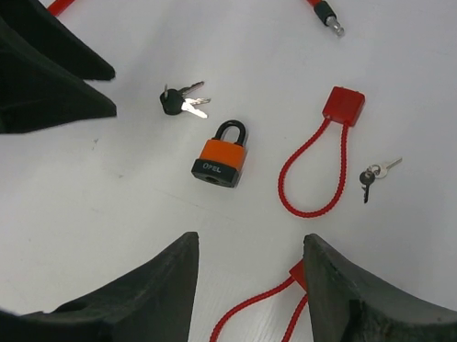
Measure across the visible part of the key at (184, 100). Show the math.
Real span ~ 5.6 cm
Endpoints: (160, 100), (210, 100)
Span in the image = 210 - 160 = 50 px
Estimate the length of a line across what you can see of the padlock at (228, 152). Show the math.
Real span ~ 4.2 cm
Endpoints: (205, 145), (244, 158)
Span in the image = sqrt((244 - 205)**2 + (158 - 145)**2) = 41 px
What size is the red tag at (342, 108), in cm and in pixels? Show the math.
Real span ~ 3.4 cm
Endpoints: (338, 121), (350, 90)
Span in the image = sqrt((350 - 338)**2 + (121 - 90)**2) = 33 px
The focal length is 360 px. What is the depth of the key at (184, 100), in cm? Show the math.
Depth = focal length * real span / span in the image = 360 * 5.6 / 50 = 40.3 cm
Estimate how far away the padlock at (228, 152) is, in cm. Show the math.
Depth = focal length * real span / span in the image = 360 * 4.2 / 41 = 36.9 cm
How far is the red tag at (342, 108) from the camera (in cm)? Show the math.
Depth = focal length * real span / span in the image = 360 * 3.4 / 33 = 37.1 cm
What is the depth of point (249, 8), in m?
0.440
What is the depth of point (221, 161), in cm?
36.0
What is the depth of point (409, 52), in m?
0.380
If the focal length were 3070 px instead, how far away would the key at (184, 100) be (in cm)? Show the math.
Depth = focal length * real span / span in the image = 3070 * 5.6 / 50 = 343.8 cm
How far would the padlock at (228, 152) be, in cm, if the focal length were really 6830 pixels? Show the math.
Depth = focal length * real span / span in the image = 6830 * 4.2 / 41 = 699.7 cm
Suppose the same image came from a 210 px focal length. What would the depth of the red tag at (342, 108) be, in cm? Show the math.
Depth = focal length * real span / span in the image = 210 * 3.4 / 33 = 21.6 cm
